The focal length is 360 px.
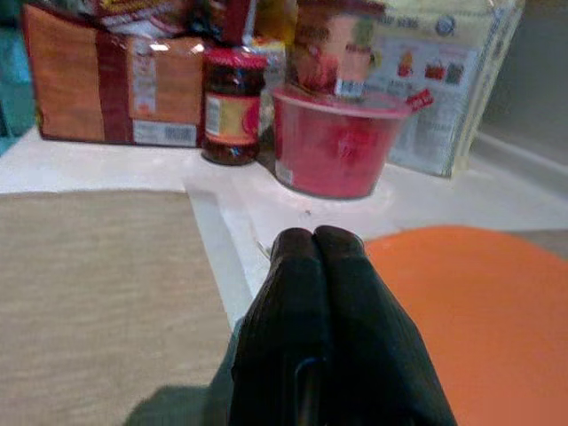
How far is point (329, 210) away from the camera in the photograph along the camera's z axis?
1.029ft

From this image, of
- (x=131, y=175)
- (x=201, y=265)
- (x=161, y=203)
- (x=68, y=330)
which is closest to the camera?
(x=68, y=330)

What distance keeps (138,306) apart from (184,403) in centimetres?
6.1

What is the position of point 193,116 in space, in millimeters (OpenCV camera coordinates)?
(-101, -104, 380)

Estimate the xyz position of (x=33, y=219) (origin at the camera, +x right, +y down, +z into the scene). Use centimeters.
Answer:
(-17.0, 0.3, 23.8)

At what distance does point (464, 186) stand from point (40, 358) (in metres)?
0.410

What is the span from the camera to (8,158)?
32.2cm

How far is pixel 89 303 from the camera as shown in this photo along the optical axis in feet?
0.591

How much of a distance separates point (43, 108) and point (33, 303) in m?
0.257

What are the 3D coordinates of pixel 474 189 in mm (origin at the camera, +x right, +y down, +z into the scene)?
(209, -28, 402)

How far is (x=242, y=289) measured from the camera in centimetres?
20.6

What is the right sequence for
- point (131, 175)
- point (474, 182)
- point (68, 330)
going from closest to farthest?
point (68, 330) → point (131, 175) → point (474, 182)

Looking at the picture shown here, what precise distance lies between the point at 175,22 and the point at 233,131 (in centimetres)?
12.0

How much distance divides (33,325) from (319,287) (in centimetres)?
16.1

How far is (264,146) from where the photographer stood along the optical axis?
1.366 ft

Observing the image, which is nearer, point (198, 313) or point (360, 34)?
point (198, 313)

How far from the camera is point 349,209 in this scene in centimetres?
32.0

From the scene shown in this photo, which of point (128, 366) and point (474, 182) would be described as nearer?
point (128, 366)

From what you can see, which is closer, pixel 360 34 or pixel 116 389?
pixel 116 389

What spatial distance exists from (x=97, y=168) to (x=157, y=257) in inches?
6.19

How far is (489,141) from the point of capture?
0.484 metres

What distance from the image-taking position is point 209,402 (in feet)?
0.473

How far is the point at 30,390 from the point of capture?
0.138 meters
